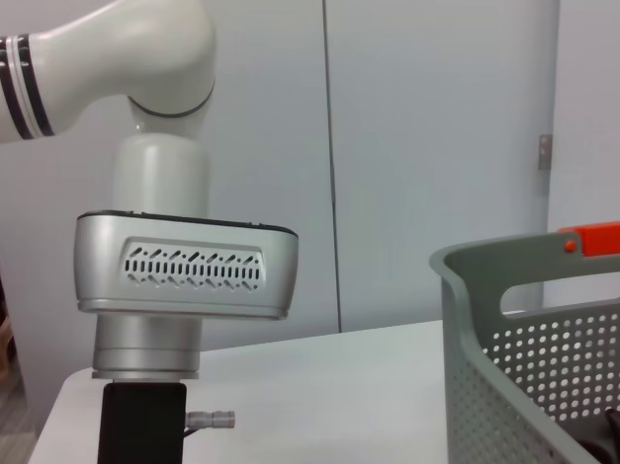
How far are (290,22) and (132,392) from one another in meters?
0.459

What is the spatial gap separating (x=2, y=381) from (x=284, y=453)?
6.279 ft

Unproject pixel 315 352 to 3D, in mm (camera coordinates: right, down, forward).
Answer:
(7, 142, 702)

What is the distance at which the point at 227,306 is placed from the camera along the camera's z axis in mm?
324

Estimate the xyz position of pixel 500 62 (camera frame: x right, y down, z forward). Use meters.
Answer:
(0.223, -0.199, 0.707)

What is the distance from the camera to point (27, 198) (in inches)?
26.36

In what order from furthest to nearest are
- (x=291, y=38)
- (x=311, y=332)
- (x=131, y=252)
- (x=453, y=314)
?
(x=311, y=332)
(x=291, y=38)
(x=453, y=314)
(x=131, y=252)

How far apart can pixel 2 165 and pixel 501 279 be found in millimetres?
529

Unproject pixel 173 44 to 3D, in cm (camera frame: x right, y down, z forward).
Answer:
(-8.0, -11.0, 35.5)

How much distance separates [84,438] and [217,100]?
1.222ft

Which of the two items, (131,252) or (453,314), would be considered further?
(453,314)

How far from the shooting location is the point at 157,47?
1.157 ft

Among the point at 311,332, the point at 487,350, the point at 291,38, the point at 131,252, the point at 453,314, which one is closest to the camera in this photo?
the point at 131,252

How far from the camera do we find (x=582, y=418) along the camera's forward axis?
1.597 feet

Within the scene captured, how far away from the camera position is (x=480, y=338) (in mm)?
450

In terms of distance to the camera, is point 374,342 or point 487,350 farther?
point 374,342

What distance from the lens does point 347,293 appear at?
30.22 inches

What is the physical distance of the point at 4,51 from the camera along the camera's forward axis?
33.4 cm

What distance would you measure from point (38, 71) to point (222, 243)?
0.142m

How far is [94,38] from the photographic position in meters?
0.347

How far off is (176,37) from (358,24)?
361 mm

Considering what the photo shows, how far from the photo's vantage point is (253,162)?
2.289 ft

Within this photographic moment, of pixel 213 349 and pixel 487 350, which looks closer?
pixel 487 350
